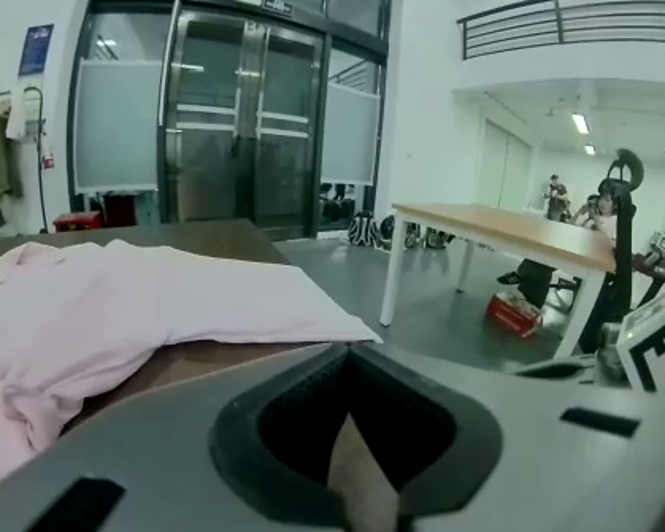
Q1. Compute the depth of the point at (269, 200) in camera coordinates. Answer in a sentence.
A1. By my estimate, the point at (269, 200) is 2.57 metres from the camera.

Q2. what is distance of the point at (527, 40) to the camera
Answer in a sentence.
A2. The point at (527, 40) appears at a camera distance of 1.72 metres.

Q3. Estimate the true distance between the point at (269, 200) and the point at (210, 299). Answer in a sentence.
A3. In the real scene, the point at (269, 200) and the point at (210, 299) are separated by 2.49 metres, point to point.

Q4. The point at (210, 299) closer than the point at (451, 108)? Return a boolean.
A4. True

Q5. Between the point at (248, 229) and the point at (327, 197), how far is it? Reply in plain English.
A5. Straight-line distance, the point at (327, 197) to the point at (248, 229): 2.59 metres.

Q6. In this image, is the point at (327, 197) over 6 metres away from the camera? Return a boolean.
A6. False

